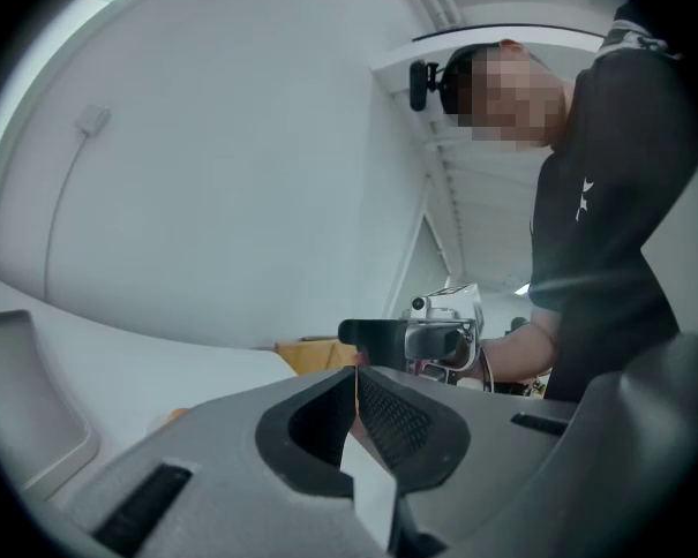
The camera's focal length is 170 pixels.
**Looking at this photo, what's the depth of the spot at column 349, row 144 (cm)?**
85.1 cm

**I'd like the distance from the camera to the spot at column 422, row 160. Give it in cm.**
156.8 cm

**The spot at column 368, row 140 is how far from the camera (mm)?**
945 mm

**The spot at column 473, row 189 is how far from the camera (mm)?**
1868 mm

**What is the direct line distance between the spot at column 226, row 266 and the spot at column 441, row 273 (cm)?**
437.3 cm

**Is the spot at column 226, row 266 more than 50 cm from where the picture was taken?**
yes

